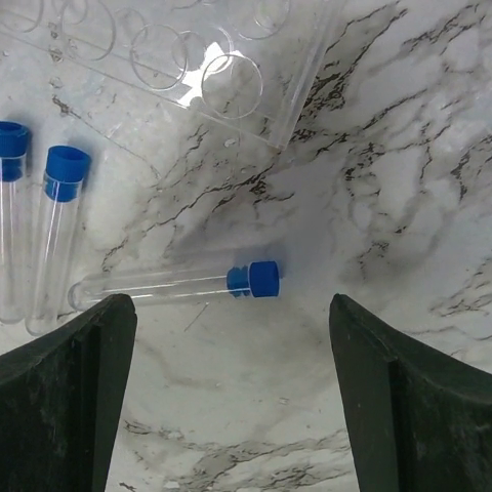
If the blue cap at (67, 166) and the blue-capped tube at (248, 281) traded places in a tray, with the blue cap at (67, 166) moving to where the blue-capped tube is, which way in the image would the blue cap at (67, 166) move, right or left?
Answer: right
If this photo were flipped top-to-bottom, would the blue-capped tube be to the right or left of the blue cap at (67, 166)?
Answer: right
